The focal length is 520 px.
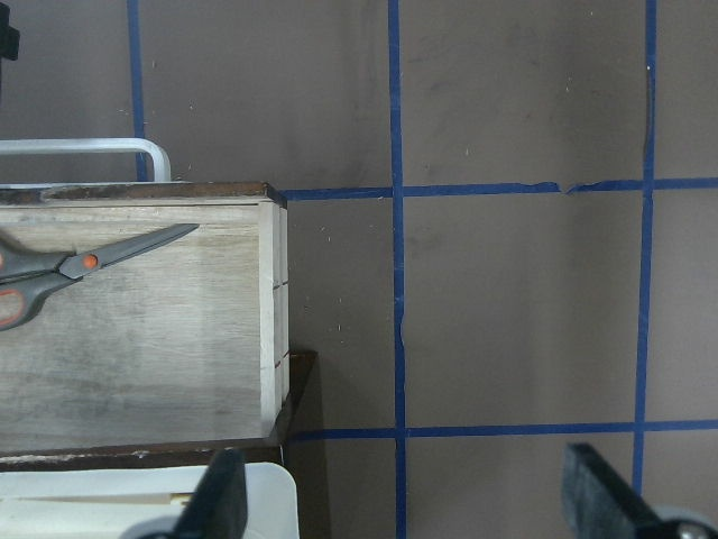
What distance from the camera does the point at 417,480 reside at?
52.7 centimetres

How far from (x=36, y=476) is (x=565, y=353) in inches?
17.53

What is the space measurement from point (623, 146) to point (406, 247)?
225 millimetres

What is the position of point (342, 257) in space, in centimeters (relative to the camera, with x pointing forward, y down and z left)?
(50.5, -1.3, 1.7)

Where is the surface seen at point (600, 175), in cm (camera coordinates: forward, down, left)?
(49.4, -9.0, -22.8)

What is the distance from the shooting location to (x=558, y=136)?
19.30 inches

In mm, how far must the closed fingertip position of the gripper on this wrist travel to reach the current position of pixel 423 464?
393

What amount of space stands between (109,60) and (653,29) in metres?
0.507

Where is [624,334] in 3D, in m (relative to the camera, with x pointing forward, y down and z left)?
(0.510, 0.062, -0.258)

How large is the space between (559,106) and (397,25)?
0.168 m

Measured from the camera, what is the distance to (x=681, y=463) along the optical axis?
0.522 metres

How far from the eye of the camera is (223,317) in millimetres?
385

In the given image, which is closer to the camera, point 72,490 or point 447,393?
point 72,490

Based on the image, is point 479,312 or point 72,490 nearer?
point 72,490

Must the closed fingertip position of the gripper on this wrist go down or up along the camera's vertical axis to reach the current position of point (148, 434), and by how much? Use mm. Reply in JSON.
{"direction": "down", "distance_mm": 64}

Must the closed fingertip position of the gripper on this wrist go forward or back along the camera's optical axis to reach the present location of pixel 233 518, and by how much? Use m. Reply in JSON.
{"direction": "back", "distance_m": 0.029}

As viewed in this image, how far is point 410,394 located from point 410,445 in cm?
5.2

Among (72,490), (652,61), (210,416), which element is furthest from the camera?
(652,61)

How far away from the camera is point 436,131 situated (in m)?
0.491

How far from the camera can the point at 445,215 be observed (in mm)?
499

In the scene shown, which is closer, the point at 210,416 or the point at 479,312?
the point at 210,416

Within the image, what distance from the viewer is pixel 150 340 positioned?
38.7 centimetres

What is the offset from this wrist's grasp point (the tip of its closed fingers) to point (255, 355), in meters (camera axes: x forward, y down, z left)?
(0.226, 0.005, 0.090)

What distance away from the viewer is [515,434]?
52.1cm

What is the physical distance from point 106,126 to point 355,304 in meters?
0.292

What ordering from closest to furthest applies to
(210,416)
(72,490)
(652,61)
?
(72,490) → (210,416) → (652,61)

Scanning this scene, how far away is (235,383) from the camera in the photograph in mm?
387
